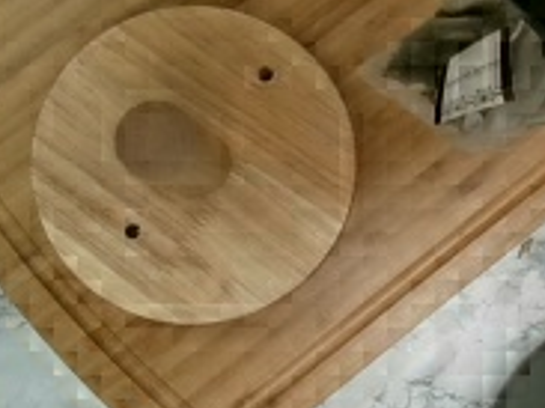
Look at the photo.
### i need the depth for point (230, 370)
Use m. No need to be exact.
Approximately 0.43 m.

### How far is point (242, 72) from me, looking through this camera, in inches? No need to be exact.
Approximately 17 in.

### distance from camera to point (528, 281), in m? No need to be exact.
Approximately 0.44 m.

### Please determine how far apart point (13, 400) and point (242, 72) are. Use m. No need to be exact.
Approximately 0.19 m.

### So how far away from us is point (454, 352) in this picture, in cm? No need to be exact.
Approximately 44 cm.

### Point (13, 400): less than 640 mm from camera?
Yep.

